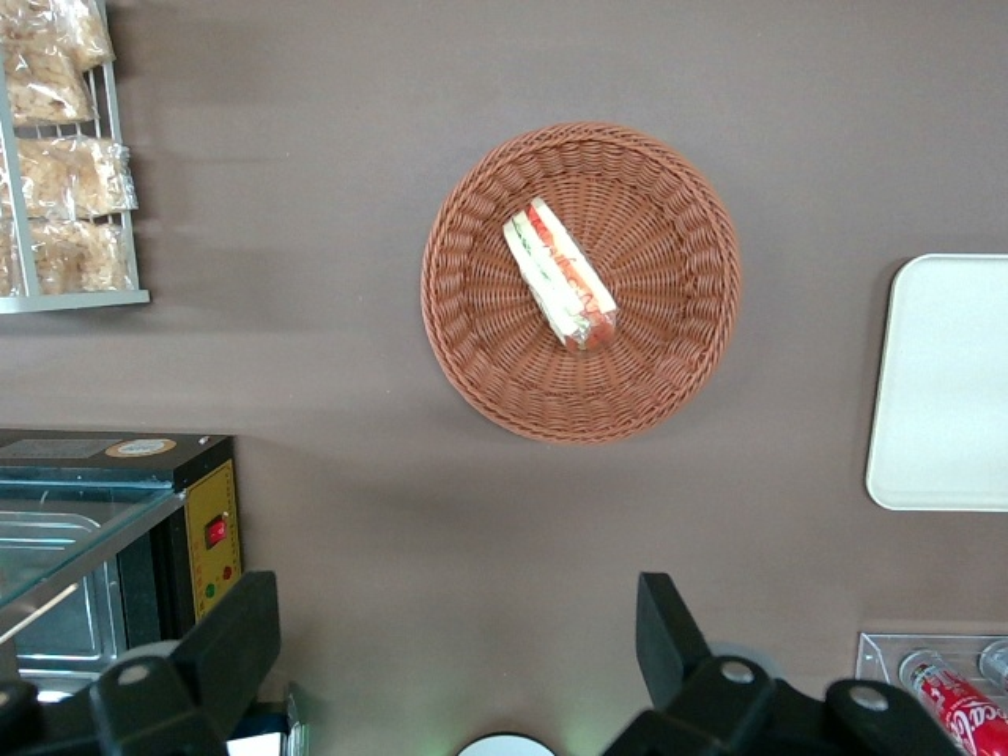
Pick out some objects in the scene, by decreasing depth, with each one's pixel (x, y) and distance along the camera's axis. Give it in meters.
white tray: [941, 432], 0.632 m
red soda can: [970, 718], 0.601 m
brown wicker basket: [662, 240], 0.591 m
gray wire rack: [101, 82], 0.583 m
bagged bread: [79, 255], 0.578 m
bagged bread: [76, 177], 0.566 m
bagged bread: [44, 84], 0.550 m
black toaster oven: [114, 542], 0.457 m

